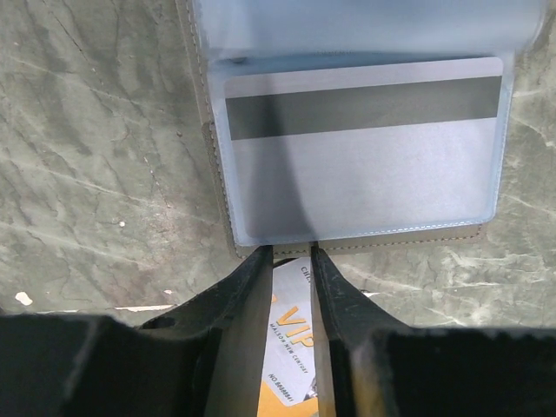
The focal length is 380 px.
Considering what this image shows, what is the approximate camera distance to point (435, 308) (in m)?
0.17

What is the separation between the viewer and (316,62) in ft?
0.36

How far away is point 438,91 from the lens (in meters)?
0.11

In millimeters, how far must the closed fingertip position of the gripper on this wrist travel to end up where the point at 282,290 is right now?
24

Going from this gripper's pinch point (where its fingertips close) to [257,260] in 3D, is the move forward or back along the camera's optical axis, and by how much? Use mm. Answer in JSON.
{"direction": "back", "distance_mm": 25}

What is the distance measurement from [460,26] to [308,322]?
0.13m

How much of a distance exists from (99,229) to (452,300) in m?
0.16

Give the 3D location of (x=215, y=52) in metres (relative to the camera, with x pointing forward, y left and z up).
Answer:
(0.109, 0.018, 0.045)

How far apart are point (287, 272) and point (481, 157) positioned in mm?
88

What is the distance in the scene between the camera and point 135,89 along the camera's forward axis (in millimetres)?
126

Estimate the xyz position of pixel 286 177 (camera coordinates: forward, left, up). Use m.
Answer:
(0.124, -0.003, 0.010)

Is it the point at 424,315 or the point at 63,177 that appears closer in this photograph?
the point at 63,177

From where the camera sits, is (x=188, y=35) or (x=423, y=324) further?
(x=423, y=324)

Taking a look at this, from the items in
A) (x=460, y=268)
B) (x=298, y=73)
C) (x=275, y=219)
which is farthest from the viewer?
(x=460, y=268)

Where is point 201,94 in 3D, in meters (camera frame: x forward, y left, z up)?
(0.127, 0.025, 0.038)

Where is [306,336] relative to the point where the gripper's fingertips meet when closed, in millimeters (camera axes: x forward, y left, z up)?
(28, -8, -43)

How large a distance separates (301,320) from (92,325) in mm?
146

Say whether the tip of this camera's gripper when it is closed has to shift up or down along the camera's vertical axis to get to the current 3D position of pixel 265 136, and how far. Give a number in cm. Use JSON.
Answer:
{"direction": "up", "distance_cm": 4.1}

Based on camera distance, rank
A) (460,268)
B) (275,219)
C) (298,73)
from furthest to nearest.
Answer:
(460,268)
(275,219)
(298,73)

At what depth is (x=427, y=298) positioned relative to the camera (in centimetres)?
16.9

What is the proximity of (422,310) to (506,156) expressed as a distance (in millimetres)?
80

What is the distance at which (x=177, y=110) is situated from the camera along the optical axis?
0.425ft

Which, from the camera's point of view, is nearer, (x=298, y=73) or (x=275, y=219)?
(x=298, y=73)

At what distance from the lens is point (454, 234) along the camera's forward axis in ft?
0.50

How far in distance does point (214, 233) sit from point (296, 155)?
0.05 m

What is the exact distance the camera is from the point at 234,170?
12.3 cm

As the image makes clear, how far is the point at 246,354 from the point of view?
0.296ft
